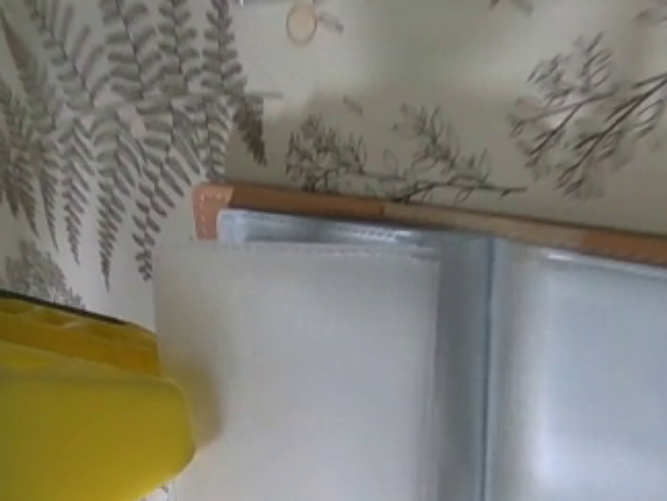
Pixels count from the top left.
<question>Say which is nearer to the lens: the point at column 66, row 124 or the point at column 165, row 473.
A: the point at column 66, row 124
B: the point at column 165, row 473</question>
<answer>B</answer>
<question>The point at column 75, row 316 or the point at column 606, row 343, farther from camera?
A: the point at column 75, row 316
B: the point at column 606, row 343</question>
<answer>A</answer>
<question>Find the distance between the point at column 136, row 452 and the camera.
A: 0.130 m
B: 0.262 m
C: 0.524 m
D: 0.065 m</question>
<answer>A</answer>
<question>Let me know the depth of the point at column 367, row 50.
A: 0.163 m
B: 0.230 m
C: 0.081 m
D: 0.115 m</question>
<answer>A</answer>
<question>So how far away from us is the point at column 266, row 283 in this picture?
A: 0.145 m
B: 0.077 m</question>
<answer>A</answer>
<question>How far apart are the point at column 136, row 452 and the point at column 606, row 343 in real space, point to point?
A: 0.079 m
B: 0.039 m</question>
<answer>A</answer>
